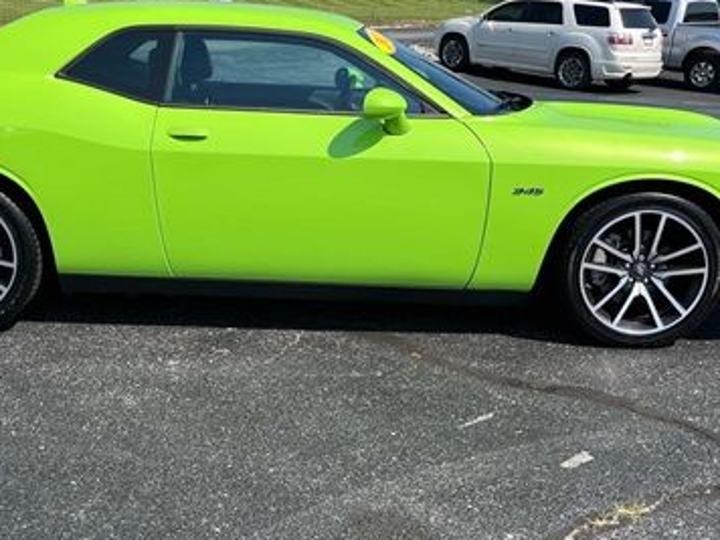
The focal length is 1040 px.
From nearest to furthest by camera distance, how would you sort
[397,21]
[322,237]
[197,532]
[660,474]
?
[197,532], [660,474], [322,237], [397,21]

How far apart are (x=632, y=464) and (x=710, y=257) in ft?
4.51

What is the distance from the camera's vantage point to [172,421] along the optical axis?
372 centimetres

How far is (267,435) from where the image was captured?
3654 millimetres

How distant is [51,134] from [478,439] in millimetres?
2138

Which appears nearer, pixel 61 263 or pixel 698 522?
pixel 698 522

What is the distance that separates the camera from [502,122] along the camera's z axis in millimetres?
4601

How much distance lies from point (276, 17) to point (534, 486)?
7.80ft

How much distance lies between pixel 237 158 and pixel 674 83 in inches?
752

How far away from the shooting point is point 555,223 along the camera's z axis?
14.9ft

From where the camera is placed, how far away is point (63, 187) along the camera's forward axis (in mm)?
4314

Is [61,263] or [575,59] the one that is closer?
[61,263]

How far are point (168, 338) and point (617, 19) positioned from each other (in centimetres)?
1555

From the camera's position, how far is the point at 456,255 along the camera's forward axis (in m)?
4.48

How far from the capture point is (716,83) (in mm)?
20601

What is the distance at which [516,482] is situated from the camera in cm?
344

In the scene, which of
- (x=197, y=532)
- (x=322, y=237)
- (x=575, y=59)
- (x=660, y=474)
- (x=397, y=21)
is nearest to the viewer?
(x=197, y=532)

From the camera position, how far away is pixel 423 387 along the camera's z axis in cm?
417

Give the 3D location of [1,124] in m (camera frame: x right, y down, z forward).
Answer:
(-1.51, -0.61, 4.27)

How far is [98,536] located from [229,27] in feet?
7.90

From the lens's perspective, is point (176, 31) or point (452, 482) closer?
point (452, 482)

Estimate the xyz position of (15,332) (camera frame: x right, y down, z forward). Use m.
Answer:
(-1.52, 0.28, 4.50)

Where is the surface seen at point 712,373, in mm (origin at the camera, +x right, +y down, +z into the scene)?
(1489, 436, 4581)
